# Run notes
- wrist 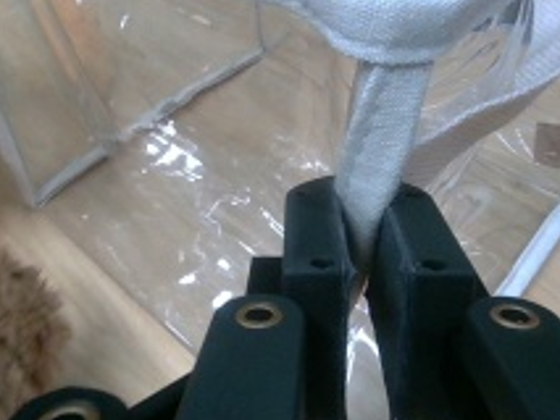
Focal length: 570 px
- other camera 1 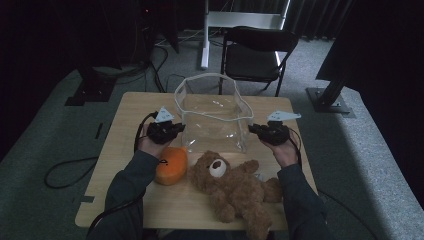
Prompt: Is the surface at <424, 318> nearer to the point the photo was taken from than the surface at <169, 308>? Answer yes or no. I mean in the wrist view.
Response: yes

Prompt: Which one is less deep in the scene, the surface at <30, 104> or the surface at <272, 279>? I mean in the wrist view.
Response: surface at <272, 279>

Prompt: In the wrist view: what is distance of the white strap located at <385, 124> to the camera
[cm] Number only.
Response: 8.9

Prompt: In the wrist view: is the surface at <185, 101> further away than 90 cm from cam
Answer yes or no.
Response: no

